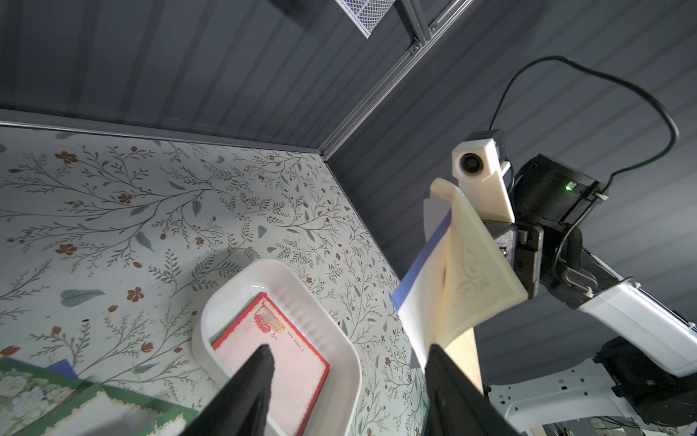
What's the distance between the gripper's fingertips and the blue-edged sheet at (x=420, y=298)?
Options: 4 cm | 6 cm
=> 6 cm
